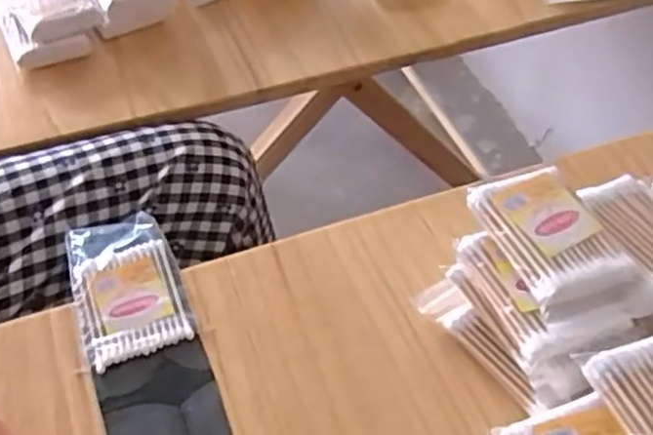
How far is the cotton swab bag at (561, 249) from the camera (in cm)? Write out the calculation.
Edges: (489, 182), (571, 300)
Real size ≈ 7.2 cm
Size in the image = √((571 - 489)² + (300 - 182)²) = 144 px
Focal length ≈ 720 px
Distance from the camera = focal length · real size / size in the image = 720 · 7.2 / 144 = 36.0 cm
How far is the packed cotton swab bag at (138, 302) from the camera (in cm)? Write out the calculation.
Edges: (106, 224), (144, 355)
Real size ≈ 8.1 cm
Size in the image = √((144 - 106)² + (355 - 224)²) = 136 px
Distance from the camera = focal length · real size / size in the image = 720 · 8.1 / 136 = 42.9 cm
